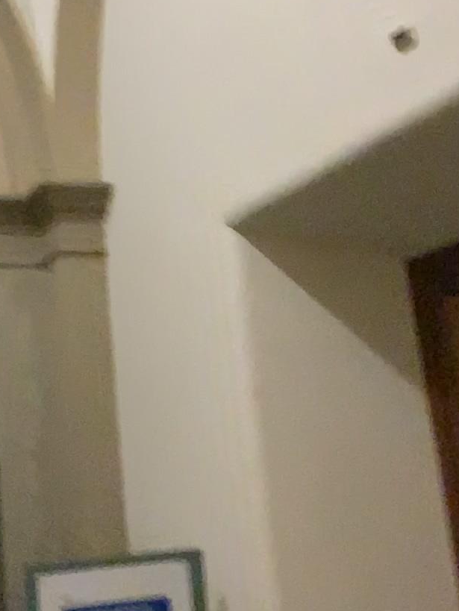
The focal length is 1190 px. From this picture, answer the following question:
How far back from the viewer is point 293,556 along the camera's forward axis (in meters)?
3.15

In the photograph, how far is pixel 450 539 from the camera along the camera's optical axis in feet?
10.7

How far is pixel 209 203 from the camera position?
3.44 metres

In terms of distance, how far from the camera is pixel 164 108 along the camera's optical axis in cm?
374

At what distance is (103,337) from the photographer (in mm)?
3982

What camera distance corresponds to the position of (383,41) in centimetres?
275

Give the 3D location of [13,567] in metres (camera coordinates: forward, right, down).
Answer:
(3.93, -0.71, 0.86)

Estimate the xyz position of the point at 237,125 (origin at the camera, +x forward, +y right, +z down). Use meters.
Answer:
(3.31, 0.02, -0.50)

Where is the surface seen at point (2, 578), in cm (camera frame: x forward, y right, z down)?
(395, -75, 90)

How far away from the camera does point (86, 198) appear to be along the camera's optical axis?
13.0ft

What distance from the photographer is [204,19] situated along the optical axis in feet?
11.5

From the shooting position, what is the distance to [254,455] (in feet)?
10.6
